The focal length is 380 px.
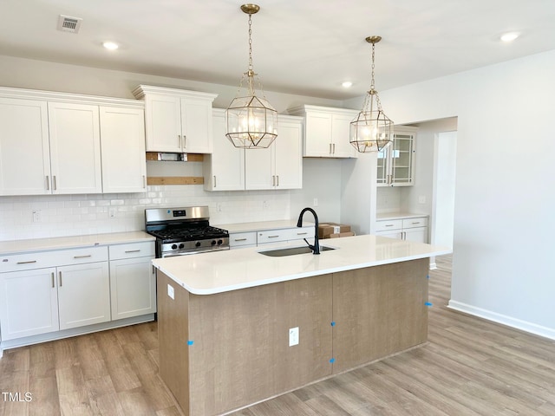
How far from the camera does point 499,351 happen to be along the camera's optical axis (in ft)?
11.0

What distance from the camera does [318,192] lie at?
18.8ft

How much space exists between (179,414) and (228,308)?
2.45ft

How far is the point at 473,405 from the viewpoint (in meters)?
2.54

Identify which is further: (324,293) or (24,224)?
(24,224)

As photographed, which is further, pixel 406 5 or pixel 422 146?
pixel 422 146

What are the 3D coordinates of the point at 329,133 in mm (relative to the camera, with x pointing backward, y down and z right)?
(-5270, -1020, 722)

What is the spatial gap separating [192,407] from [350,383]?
1168 millimetres

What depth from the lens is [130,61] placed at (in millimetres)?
3822

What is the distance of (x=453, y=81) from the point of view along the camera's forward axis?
4.36 meters

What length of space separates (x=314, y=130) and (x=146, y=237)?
2.59m

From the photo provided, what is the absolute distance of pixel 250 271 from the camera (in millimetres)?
2463

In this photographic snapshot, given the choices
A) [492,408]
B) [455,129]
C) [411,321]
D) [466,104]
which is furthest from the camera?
[455,129]

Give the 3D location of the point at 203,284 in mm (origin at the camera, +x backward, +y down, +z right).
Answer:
(-2154, 431, -417)

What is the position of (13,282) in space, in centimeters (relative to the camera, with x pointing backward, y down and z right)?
(-329, 64, -227)

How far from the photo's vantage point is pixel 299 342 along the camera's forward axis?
2.71 m

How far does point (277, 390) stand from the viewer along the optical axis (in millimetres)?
2639

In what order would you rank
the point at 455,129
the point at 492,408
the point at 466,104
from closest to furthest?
the point at 492,408, the point at 466,104, the point at 455,129

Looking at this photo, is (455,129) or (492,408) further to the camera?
(455,129)

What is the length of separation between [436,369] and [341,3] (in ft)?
9.21

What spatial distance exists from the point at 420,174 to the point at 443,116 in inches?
79.5

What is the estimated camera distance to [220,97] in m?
4.80

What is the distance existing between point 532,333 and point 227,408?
10.1 feet
